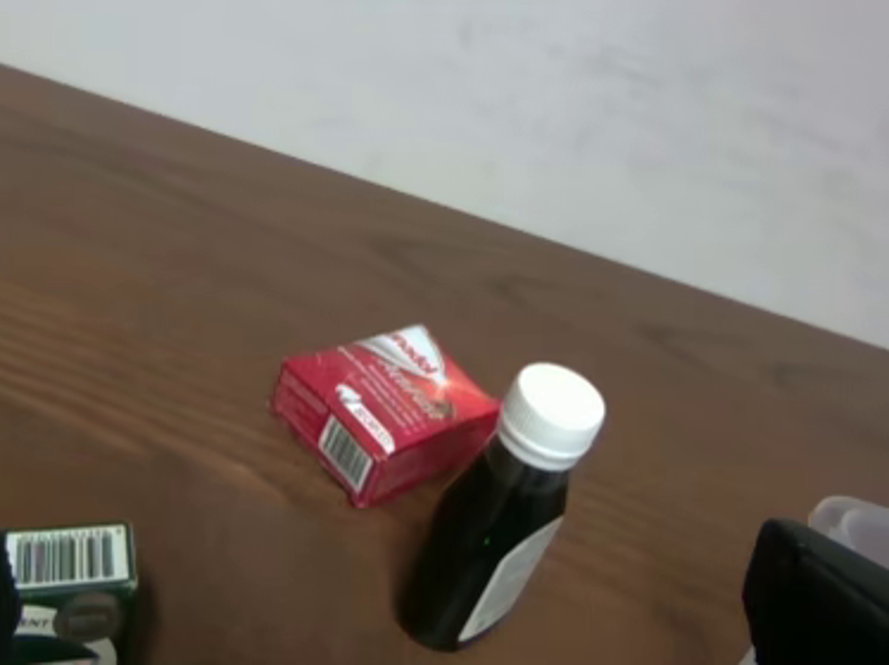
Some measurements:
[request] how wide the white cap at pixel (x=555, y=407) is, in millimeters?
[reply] about 30 millimeters
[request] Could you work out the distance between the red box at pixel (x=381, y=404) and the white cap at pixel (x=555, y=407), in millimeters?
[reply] about 107 millimeters
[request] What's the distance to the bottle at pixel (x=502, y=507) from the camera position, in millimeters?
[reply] about 255 millimeters
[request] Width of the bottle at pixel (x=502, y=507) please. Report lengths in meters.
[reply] about 0.038 meters
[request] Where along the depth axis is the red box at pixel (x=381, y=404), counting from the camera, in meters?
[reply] about 0.336 meters
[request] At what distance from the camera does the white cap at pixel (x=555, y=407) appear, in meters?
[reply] about 0.243 meters
